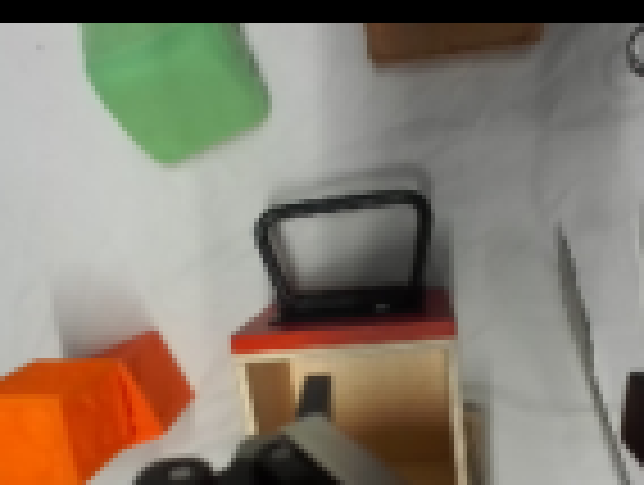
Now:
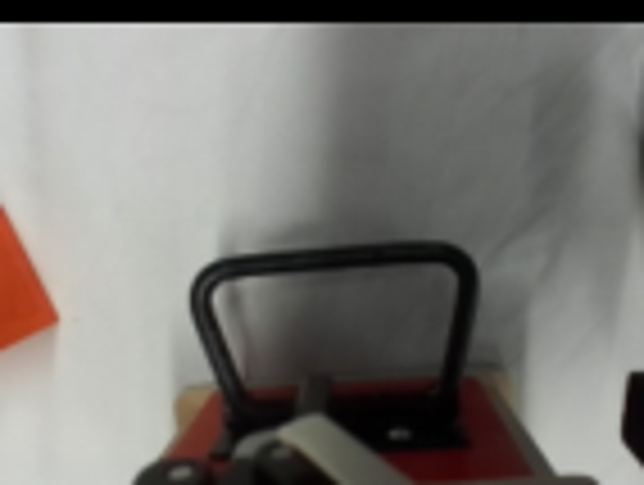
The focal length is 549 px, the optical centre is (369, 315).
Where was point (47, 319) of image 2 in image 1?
[189, 397]
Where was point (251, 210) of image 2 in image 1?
hidden
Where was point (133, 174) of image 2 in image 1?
[232, 308]
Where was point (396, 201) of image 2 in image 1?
hidden
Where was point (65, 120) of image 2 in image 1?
[190, 280]
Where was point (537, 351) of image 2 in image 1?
[499, 402]
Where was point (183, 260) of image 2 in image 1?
hidden
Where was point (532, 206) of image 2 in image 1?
[488, 313]
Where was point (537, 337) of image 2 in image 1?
[498, 394]
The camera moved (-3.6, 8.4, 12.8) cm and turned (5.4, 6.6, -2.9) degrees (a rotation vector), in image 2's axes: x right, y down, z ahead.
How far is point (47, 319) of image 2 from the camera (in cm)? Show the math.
Same point in image 1: (189, 397)
Lens distortion: small
Without the rotation = (189, 397) rotated by (-5.4, -6.6, 2.9) degrees = (106, 444)
Shift in y = 444 − 319 = 125 px
Pixels from centre = 444 − 315 = 129 px
Depth = (focal length × move down − pixels from centre × move ahead) / shift = (549 × 8.4 − 129 × 12.8) / 125 = (4611.6 − 1651.2) / 125 = 2960.4 / 125 = 23.7 cm
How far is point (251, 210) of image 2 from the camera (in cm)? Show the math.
Same point in image 1: hidden, so can't triangulate
Depth ≈ 23.8 cm
